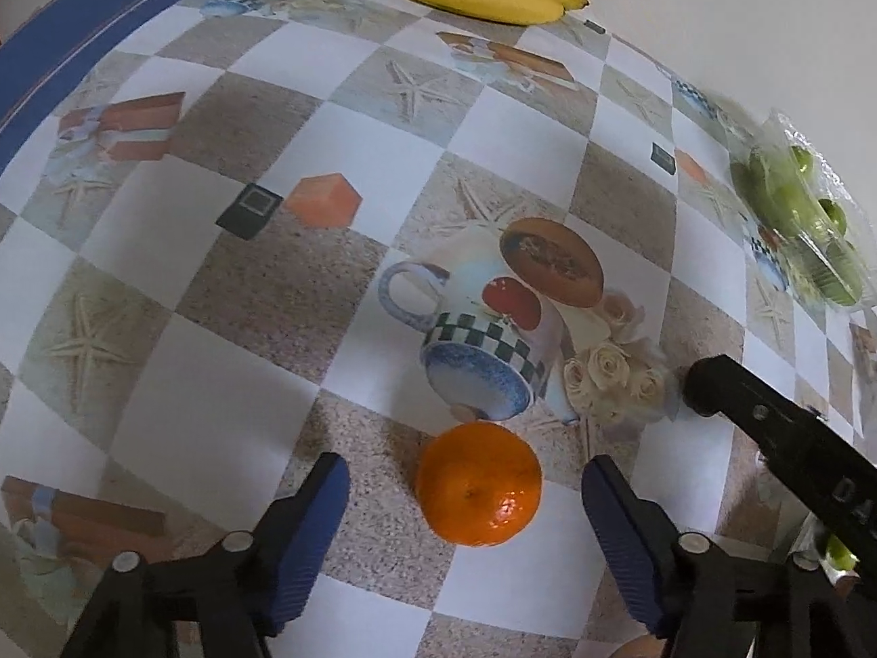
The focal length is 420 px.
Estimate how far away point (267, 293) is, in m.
0.14
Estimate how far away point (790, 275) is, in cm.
25.1
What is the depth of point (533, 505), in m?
0.12
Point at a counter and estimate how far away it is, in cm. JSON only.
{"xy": [204, 427], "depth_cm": 12.4}
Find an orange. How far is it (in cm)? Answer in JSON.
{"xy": [479, 484], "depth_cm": 11.5}
